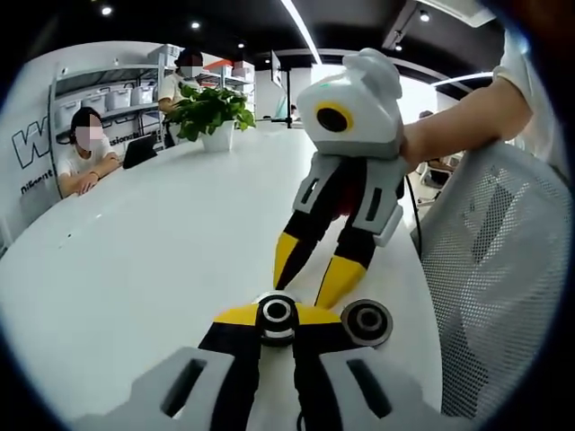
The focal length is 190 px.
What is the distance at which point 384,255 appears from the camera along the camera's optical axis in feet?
0.64

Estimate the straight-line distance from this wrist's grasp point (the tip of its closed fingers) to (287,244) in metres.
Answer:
0.05

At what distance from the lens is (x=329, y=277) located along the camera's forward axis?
0.12m

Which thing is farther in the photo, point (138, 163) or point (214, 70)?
point (214, 70)

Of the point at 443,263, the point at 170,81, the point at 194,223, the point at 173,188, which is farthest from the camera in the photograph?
the point at 170,81

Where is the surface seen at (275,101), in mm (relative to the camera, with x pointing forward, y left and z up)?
(4841, 236, 3464)

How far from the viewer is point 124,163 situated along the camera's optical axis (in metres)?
0.63

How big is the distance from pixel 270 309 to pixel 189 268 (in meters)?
0.10

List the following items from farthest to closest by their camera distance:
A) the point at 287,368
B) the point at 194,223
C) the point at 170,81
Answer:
1. the point at 170,81
2. the point at 194,223
3. the point at 287,368

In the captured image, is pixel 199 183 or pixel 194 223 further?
pixel 199 183

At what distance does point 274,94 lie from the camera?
188.02 inches

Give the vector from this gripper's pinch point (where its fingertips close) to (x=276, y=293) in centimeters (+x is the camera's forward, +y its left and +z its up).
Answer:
(2.0, 0.9, 0.2)

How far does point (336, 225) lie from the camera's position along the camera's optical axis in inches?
9.77

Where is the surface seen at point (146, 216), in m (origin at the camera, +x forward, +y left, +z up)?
(0.266, 0.235, 0.002)

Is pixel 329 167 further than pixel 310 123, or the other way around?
pixel 329 167

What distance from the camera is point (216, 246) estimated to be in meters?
0.21

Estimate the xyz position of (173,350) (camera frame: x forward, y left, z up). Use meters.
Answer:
(0.098, 0.082, -0.099)

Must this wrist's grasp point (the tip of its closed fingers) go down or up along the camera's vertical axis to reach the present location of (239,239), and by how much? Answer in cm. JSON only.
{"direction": "up", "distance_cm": 3.3}

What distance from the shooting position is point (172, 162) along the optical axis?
62.5 cm

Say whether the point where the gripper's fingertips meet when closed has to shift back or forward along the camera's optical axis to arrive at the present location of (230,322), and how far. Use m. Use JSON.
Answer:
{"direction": "back", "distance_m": 0.037}

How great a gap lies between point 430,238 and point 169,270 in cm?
31.6

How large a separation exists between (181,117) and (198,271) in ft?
2.30

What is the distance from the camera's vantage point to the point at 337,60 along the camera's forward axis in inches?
154.80

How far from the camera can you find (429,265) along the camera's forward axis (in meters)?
0.17

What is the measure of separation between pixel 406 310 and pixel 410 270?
56 mm

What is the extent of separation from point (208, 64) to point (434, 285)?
4.83 m

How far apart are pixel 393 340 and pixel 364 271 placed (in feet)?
0.23
